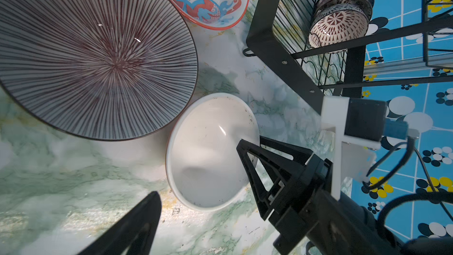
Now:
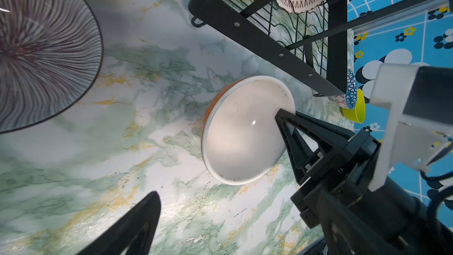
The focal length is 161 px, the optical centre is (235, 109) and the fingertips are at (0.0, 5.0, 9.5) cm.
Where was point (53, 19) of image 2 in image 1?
[156, 42]
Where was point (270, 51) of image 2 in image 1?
[304, 87]
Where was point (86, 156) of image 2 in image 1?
[149, 159]
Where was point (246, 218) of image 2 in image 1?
[258, 237]
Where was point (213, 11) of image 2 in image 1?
[267, 48]
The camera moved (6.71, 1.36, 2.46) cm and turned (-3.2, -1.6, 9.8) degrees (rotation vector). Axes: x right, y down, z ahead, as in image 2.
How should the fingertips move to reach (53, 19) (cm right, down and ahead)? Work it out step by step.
In image 1: (156, 42)
Lens distortion: small
With the camera's turn undone = (156, 42) rotated by (3.2, 1.6, -9.8) degrees = (149, 47)
Disparity in x = 149 - 53 = 96 px
Pixels from centre = 149 - 235 = -86 px
Depth = (focal length · move right - pixels from centre · move ahead) / disparity = (161 · 6.71 - (-86) · 2.46) / 96 = (1080.31 - (-211.56)) / 96 = 1291.87 / 96 = 13.5 cm
Right of the camera ≈ -15.4 cm
Down from the camera ≈ -7.1 cm
Offset = (right, down, depth) - fingertips = (-15.4, -7.1, 13.5) - (0.0, 5.0, 9.5) = (-15.4, -12.1, 4.0) cm
Would the fingertips close on that exact spot? no
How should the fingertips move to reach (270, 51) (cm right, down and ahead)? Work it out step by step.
In image 1: (304, 87)
Lens distortion: small
With the camera's turn undone = (304, 87) rotated by (3.2, 1.6, -9.8) degrees = (305, 65)
Disparity in x = 305 - 270 = 35 px
Pixels from centre = 305 - 235 = 70 px
Depth = (focal length · move right - pixels from centre · move ahead) / disparity = (161 · 6.71 - 70 · 2.46) / 35 = (1080.31 - 172.2) / 35 = 908.11 / 35 = 25.9 cm
Right of the camera ≈ 5.6 cm
Down from the camera ≈ -8.6 cm
Offset = (right, down, depth) - fingertips = (5.6, -8.6, 25.9) - (0.0, 5.0, 9.5) = (5.6, -13.6, 16.4) cm
Would the fingertips close on that exact spot? no
